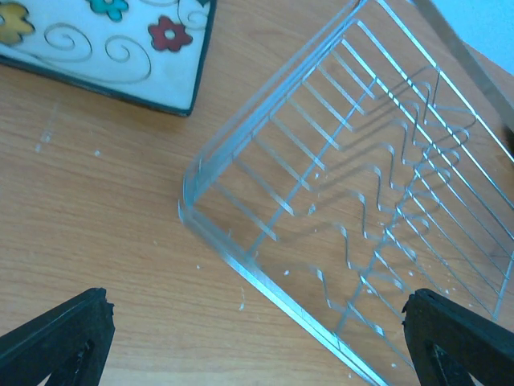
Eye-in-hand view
tool-frame move to the floral plate near 138,51 (m; count left and up and forward as positive) = 0.11, 0.07, 0.23
the yellow flower near 14,26 L-R distance from jaws (m; count left as positive) = 0.18
the yellow flower near 14,26 offset from the gripper tips along pointing direction (m) = 0.19
Wrist image vertical direction from the gripper axis for the yellow flower near 14,26 = up
